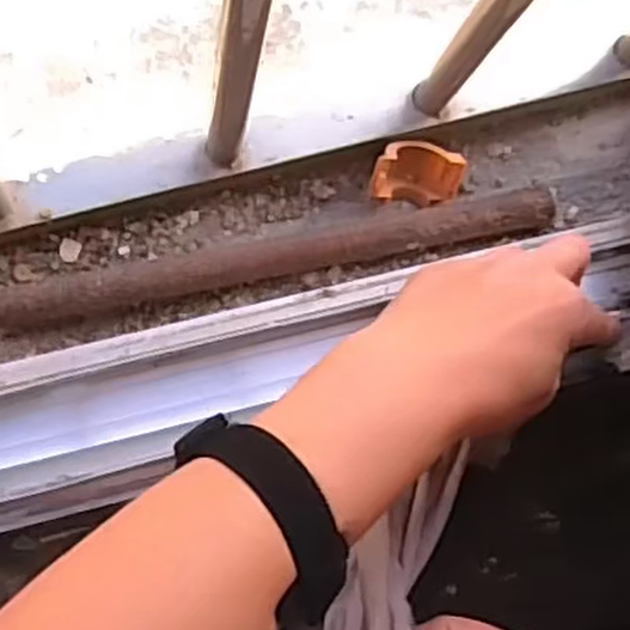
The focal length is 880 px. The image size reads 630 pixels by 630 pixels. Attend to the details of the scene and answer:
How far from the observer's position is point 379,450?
1.044ft

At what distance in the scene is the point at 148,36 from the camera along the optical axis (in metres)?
0.492

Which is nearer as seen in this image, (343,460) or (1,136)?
(343,460)

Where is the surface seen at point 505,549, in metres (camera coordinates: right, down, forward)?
(0.103, 0.127, 0.488)

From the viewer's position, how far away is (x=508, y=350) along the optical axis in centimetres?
36.2

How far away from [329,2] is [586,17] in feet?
0.492

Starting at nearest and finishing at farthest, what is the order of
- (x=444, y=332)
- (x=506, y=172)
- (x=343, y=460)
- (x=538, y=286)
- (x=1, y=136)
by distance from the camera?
(x=343, y=460)
(x=444, y=332)
(x=538, y=286)
(x=1, y=136)
(x=506, y=172)

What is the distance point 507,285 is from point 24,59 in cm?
28.9

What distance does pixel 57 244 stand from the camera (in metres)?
0.459

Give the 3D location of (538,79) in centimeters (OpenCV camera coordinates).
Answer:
(12.4, -13.2, 50.2)

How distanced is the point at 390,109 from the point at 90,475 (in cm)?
24.8

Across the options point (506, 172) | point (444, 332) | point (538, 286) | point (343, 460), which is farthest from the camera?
point (506, 172)

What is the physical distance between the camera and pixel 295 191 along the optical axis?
0.487 meters

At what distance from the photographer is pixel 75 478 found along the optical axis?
0.435 metres

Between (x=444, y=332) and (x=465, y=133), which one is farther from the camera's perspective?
(x=465, y=133)

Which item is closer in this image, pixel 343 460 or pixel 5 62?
pixel 343 460

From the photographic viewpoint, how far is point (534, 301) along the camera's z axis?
1.263 ft

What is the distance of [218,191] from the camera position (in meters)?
0.475

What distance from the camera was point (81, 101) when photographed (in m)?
0.482

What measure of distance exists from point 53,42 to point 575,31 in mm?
297

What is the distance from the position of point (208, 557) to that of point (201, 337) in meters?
0.194

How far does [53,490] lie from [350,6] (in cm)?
31.7

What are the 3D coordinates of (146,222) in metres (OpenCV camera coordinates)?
(-0.091, -0.050, 0.471)
